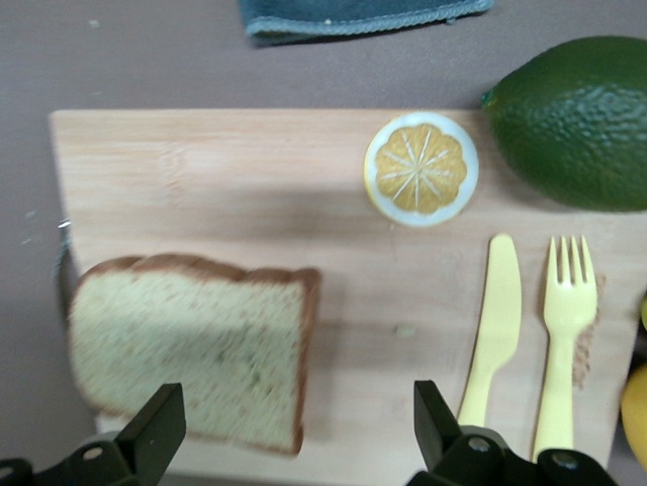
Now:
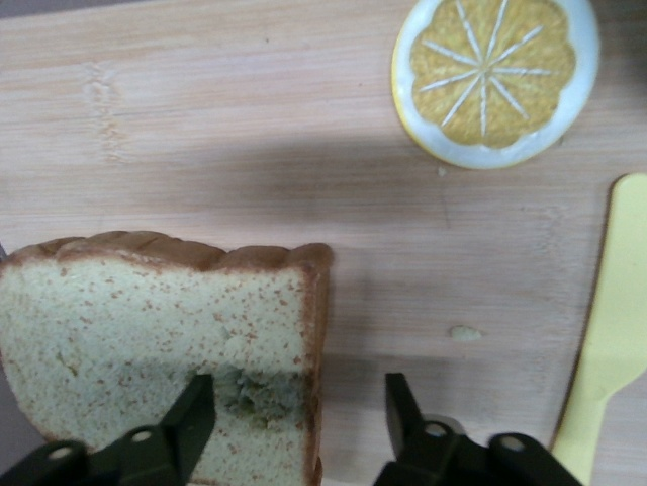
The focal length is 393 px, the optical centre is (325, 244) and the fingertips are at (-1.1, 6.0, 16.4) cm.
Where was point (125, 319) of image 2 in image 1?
[175, 314]
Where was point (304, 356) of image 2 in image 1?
[299, 343]
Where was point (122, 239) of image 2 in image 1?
[178, 258]
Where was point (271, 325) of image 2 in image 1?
[279, 321]
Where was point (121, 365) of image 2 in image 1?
[167, 348]
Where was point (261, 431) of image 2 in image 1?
[264, 397]
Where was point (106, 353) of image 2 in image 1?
[157, 339]
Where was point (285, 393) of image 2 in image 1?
[284, 369]
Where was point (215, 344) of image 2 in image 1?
[238, 334]
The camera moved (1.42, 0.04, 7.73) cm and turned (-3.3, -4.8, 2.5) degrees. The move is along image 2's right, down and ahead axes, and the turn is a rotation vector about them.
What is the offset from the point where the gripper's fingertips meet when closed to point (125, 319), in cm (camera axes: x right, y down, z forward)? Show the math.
Match in image 1: (175, 314)
Lens distortion: small
With the camera's turn undone = (175, 314) rotated by (3.3, 4.8, -2.5) degrees = (215, 295)
Parallax in x = 215 - 125 = 90 px
Pixels from centre = 215 - 325 = -110 px
Depth = (focal length × move right - pixels from centre × move ahead) / parallax = (393 × 1.42 - (-110) × 7.73) / 90 = (558.06 - (-850.3)) / 90 = 1408.36 / 90 = 15.6 cm
Right of the camera = (x - centre x) × depth / focal length = (125 - 325) × 15.6 / 393 = -7.9 cm
Down from the camera = (y - centre y) × depth / focal length = (319 - 244) × 15.6 / 393 = 3.0 cm
Offset = (right, down, depth) - fingertips = (-7.9, 3.0, 15.6) - (-1.1, 6.0, 16.4) = (-6.8, -3.0, -0.8) cm
If I closed now, would that point be between the fingertips? no
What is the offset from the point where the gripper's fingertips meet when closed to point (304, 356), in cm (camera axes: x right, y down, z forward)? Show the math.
Match in image 1: (299, 343)
Lens distortion: small
With the camera's turn undone = (299, 343) rotated by (3.3, 4.8, -2.5) degrees = (336, 319)
Parallax in y = 319 - 356 = -37 px
Pixels from centre = 319 - 244 = 75 px
Depth = (focal length × move down - pixels from centre × move ahead) / parallax = (393 × 0.04 - 75 × 7.73) / (-37) = (15.72 - 579.75) / (-37) = -564.03 / (-37) = 15.2 cm
Right of the camera = (x - centre x) × depth / focal length = (304 - 325) × 15.2 / 393 = -0.8 cm
Down from the camera = (y - centre y) × depth / focal length = (356 - 244) × 15.2 / 393 = 4.3 cm
Offset = (right, down, depth) - fingertips = (-0.8, 4.3, 15.2) - (-1.1, 6.0, 16.4) = (0.3, -1.7, -1.2) cm
If I closed now, would that point be between the fingertips? maybe
